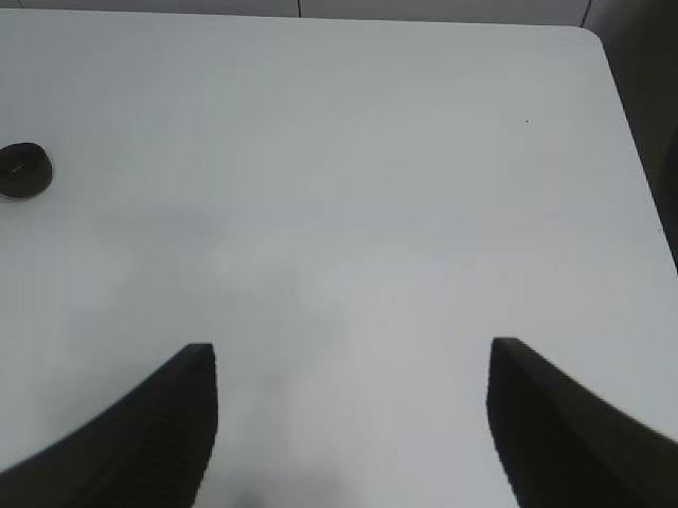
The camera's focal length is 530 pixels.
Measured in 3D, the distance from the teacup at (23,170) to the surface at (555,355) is 42.7 centimeters.
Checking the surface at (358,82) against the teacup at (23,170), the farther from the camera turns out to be the surface at (358,82).
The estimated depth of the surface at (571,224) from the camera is 43.8 centimeters.
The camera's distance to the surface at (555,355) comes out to 36.9 centimeters.
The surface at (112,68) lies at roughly 53.8 centimeters from the camera.
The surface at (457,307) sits 38.9 centimeters from the camera.
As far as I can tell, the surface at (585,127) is 50.9 centimeters from the camera.
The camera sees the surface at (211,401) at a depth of 11.4 centimeters.
